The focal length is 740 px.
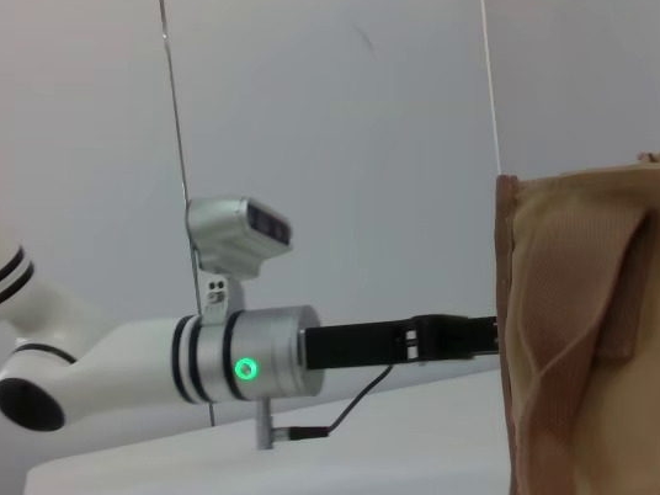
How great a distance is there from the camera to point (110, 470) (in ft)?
2.522

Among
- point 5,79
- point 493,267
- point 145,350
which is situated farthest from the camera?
point 493,267

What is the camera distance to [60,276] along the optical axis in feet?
2.628

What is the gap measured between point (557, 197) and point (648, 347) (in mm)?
84

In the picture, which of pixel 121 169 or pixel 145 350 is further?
pixel 121 169

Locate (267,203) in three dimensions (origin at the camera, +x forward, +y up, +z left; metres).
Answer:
(0.865, 0.051, 0.072)

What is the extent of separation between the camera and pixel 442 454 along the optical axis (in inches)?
28.10

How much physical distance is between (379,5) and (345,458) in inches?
20.58

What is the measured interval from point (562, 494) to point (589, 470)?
17 mm

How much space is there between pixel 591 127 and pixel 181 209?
478 millimetres

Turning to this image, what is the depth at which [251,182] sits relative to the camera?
85.8 centimetres

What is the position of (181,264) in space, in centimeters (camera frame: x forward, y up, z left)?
(83.7, -1.9, 16.6)

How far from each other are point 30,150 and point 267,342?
0.453 m

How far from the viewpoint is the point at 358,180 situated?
89.6cm

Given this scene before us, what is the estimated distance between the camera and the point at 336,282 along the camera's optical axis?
35.17 inches

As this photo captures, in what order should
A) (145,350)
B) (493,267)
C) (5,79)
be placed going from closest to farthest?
(145,350)
(5,79)
(493,267)

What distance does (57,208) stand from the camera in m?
0.798

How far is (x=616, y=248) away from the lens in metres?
0.310

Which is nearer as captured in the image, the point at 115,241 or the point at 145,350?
the point at 145,350

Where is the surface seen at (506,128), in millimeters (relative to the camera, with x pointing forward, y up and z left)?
(927, 148, -220)

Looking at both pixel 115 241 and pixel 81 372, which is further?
pixel 115 241

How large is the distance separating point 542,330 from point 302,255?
57.6 centimetres

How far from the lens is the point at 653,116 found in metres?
0.810
